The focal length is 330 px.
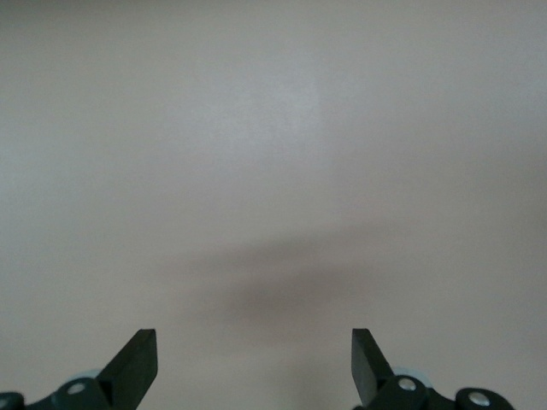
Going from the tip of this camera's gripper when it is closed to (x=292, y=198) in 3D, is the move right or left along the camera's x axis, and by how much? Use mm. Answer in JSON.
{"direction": "right", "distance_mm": 38}

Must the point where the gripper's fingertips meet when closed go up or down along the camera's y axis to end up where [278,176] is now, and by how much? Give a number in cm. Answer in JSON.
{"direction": "up", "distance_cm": 11.6}

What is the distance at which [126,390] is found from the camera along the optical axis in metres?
0.121

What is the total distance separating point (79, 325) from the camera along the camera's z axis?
587mm

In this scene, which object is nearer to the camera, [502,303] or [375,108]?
[375,108]

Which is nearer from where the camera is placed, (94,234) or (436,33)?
(436,33)

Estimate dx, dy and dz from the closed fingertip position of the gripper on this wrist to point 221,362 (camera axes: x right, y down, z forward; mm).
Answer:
(-88, 216, 431)

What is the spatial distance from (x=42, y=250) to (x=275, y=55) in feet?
1.696

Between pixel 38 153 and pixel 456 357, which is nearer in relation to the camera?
pixel 38 153

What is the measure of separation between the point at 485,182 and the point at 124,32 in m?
0.641

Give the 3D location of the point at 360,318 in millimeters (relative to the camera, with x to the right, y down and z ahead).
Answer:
(148, 193, 583)

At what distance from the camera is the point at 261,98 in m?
0.537

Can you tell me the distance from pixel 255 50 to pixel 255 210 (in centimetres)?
25.8

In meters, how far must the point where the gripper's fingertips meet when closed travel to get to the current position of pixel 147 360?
0.051

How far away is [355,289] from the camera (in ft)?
1.894

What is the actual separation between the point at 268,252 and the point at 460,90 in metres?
0.413

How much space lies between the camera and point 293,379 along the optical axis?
59.8 cm

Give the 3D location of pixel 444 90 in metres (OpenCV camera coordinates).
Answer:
(0.273, -0.193, 0.535)

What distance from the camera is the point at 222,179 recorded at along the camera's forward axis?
554 millimetres

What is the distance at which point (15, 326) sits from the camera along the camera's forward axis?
23.13 inches

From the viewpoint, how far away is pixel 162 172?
553 millimetres

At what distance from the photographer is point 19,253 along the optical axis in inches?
22.48

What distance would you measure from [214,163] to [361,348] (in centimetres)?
46.2

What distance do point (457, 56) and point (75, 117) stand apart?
2.067 ft

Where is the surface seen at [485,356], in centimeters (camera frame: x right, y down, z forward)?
(37.8, 26.7, 59.2)
